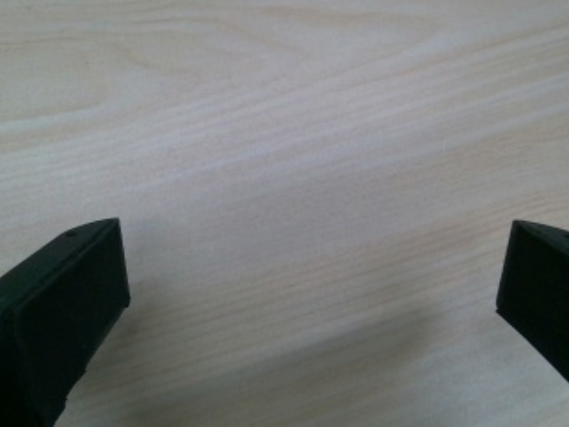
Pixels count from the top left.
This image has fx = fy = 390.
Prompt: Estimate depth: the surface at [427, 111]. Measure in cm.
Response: 14.0 cm.

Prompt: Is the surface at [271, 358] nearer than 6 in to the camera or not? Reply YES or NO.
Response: YES.

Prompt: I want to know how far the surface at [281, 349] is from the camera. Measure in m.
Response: 0.107 m.

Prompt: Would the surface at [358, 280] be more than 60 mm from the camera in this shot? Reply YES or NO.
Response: YES.

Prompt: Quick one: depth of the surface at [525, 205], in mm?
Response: 131 mm.

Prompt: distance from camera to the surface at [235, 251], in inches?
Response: 4.5 in.

